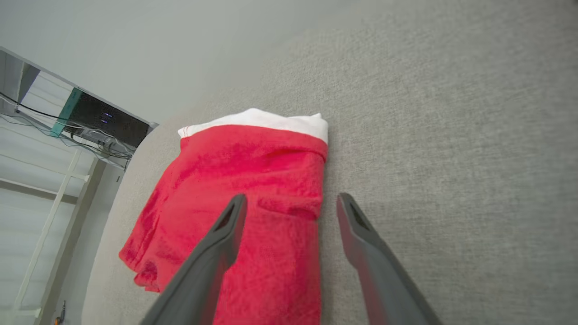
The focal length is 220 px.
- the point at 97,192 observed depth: 1670 mm
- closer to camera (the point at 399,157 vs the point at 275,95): the point at 399,157
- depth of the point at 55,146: 1648 mm
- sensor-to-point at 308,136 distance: 148 mm
